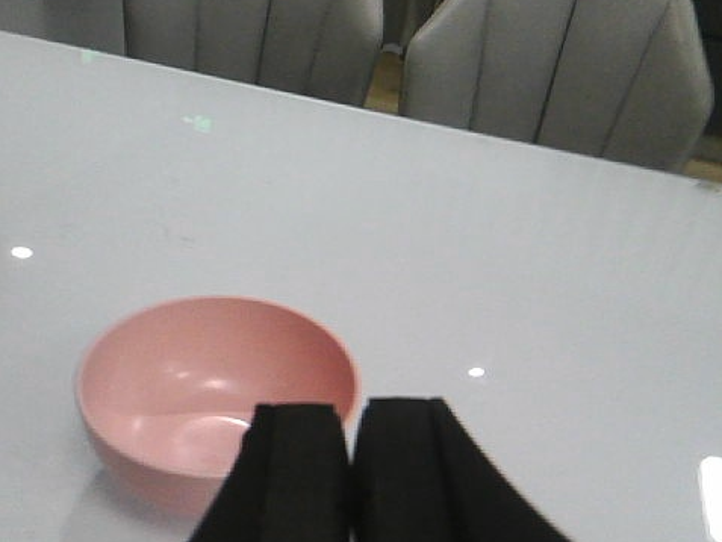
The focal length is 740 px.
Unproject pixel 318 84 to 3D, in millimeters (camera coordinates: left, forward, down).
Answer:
(74, 1298, -328)

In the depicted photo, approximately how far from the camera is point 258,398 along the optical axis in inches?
16.46

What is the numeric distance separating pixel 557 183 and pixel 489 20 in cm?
53.8

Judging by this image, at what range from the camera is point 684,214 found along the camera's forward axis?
751mm

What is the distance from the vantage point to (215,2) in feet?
4.337

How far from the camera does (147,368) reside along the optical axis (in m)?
0.391

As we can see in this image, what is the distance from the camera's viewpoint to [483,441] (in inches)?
17.06

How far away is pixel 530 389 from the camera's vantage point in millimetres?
480

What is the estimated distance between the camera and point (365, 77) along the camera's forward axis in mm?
1227

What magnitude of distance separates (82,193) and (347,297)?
0.250m

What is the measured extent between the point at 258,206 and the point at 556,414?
0.309 metres

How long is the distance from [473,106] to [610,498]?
926 millimetres

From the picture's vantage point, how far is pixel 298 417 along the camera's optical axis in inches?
4.16

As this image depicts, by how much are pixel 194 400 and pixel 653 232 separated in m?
0.480

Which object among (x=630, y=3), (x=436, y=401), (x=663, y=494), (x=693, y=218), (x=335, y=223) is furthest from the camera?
(x=630, y=3)

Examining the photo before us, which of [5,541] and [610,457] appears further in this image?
[610,457]

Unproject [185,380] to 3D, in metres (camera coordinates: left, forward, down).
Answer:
(0.096, 0.408, 0.060)

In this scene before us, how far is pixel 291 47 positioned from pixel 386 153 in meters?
0.626

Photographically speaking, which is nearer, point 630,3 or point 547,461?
point 547,461

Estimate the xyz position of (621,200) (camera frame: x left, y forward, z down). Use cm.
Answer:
(-26.1, 76.0, -7.1)

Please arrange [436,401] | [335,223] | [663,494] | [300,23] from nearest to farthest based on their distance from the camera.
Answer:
1. [436,401]
2. [663,494]
3. [335,223]
4. [300,23]

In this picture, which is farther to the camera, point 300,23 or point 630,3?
point 300,23

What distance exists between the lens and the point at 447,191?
0.724 metres
